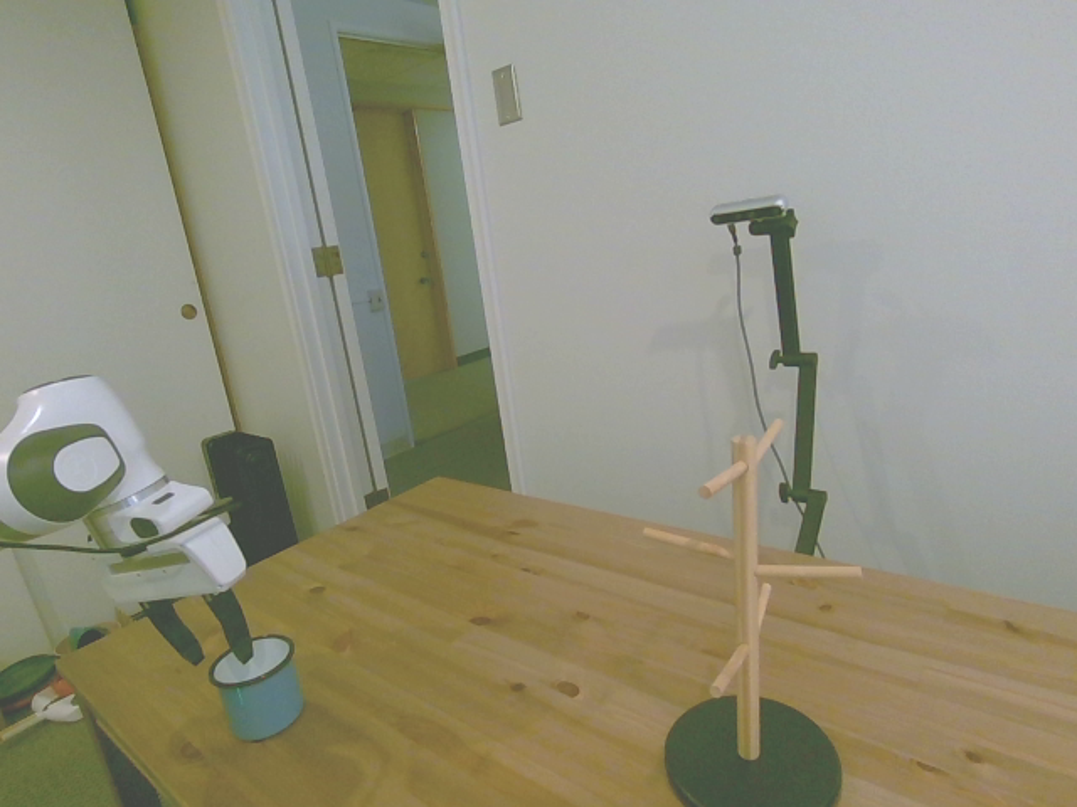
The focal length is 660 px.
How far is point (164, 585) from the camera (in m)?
0.716
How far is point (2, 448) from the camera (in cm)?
57.4
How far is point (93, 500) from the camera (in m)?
0.607
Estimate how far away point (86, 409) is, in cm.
65.1
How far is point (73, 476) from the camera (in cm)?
59.0
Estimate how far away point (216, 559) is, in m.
0.677
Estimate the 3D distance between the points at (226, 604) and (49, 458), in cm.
23.9
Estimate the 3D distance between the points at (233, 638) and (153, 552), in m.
0.125
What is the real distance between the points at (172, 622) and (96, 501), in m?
0.221
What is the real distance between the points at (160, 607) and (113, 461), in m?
0.215
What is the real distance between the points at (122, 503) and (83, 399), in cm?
11.0
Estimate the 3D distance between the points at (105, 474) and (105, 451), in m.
0.024
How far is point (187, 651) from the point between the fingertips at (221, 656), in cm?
4.4
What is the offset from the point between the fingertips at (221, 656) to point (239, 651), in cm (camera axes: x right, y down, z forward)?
3.6, -1.8, -3.2
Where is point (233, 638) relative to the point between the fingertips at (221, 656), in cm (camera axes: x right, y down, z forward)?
3.2, -3.5, -3.9
